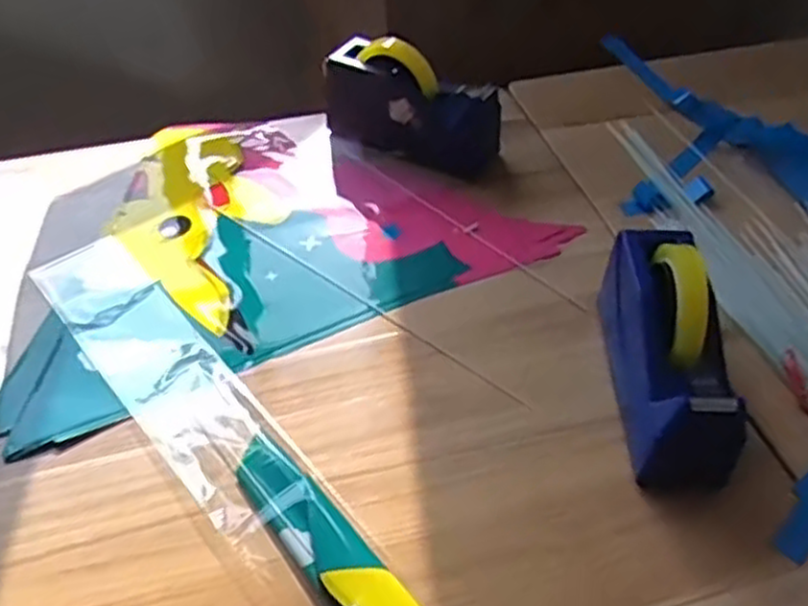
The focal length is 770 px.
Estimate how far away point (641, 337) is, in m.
0.590
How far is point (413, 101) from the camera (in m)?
0.845
